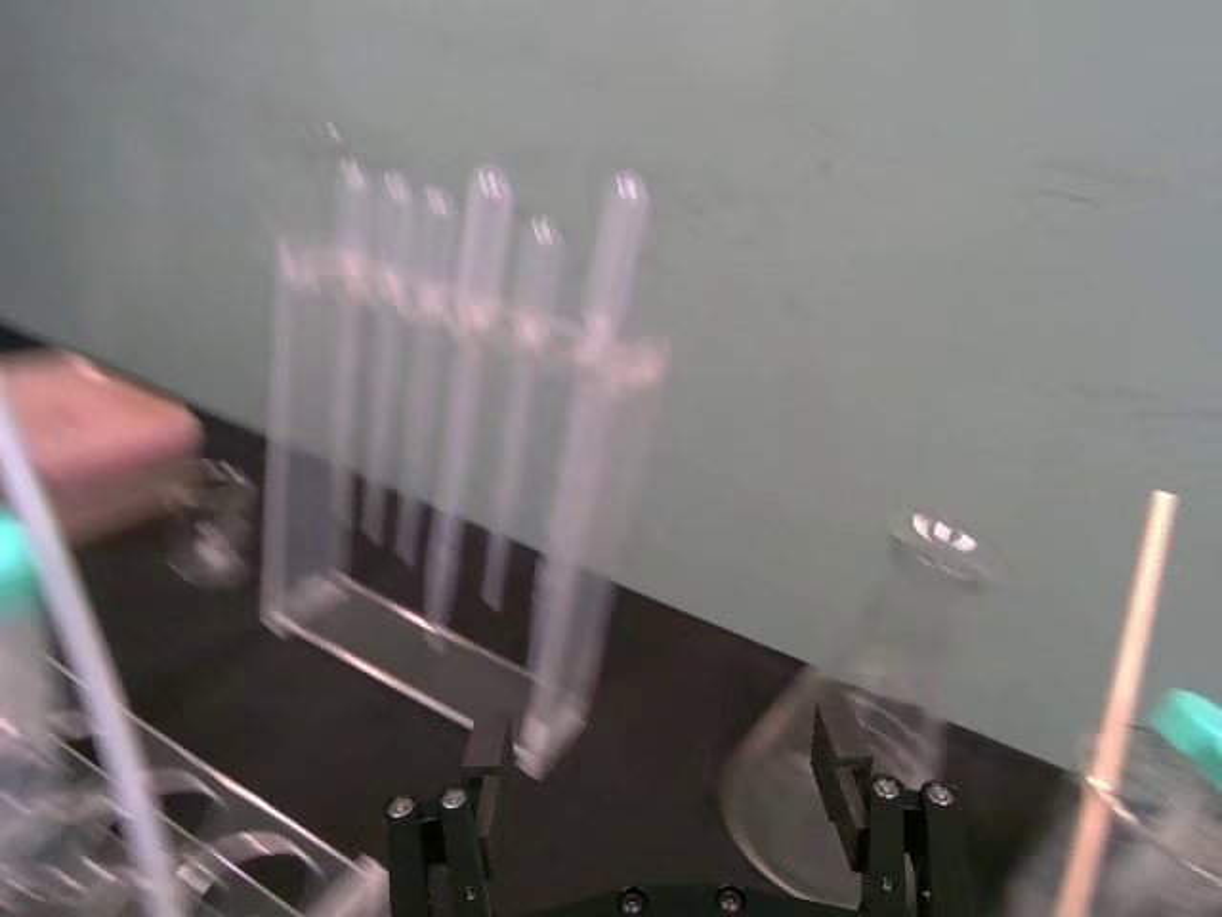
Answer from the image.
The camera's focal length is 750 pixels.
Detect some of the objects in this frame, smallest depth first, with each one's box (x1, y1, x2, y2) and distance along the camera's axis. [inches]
glass beaker: [999, 692, 1222, 917], 9.2 in
wooden stick: [1054, 491, 1178, 917], 10.0 in
white plastic tube: [426, 168, 514, 627], 10.3 in
white plastic tube: [523, 174, 649, 747], 11.7 in
glass beaker: [720, 512, 1001, 906], 11.9 in
white plastic tube: [330, 159, 370, 569], 13.3 in
glass beaker: [168, 458, 258, 588], 15.2 in
pink box: [0, 350, 202, 543], 16.0 in
clear test tube rack: [262, 160, 670, 778], 29.8 in

